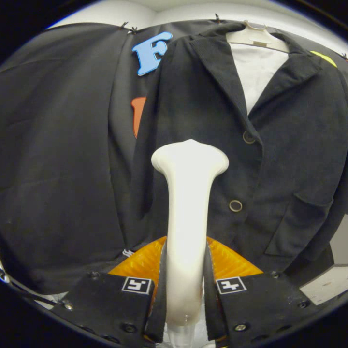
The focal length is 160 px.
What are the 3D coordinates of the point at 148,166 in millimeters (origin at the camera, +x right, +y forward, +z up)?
(-55, 329, 18)

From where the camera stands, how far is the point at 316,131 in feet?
0.502

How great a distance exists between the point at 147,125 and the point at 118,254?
138.2 cm

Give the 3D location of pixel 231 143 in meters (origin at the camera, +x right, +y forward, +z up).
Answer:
(0.086, 0.222, 0.054)

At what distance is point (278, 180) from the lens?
20.0cm

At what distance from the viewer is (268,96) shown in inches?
6.85

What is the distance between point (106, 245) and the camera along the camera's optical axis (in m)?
1.064

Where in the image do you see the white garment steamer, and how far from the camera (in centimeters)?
[188, 213], 12.3 centimeters

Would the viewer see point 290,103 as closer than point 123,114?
Yes

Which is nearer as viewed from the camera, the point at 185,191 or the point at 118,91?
the point at 185,191

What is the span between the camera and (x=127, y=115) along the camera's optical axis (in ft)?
2.465

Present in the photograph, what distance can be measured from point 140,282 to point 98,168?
2.962ft

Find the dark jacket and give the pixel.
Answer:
[285, 145]

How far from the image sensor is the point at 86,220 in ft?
2.861

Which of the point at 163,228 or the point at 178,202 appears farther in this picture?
the point at 163,228

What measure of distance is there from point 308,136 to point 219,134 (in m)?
0.147

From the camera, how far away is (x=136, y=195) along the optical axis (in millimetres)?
363

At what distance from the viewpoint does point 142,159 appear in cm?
33.0

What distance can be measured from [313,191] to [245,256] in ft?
0.613
